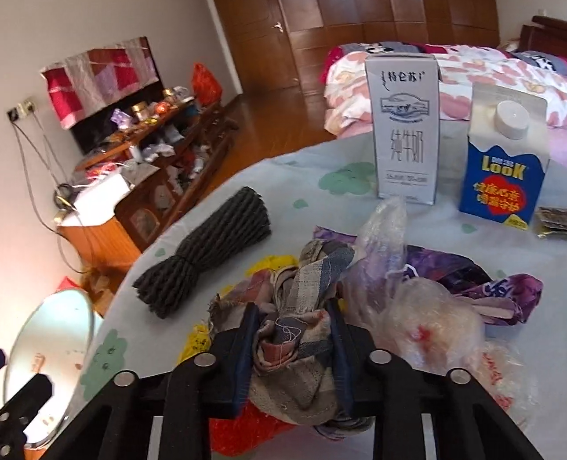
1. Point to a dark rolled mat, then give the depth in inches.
(x=208, y=251), 8 inches
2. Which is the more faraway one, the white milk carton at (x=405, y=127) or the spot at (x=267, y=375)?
the white milk carton at (x=405, y=127)
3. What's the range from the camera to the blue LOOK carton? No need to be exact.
6 inches
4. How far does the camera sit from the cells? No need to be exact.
no cells in this image
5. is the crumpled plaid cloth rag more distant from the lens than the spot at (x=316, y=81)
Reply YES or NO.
NO
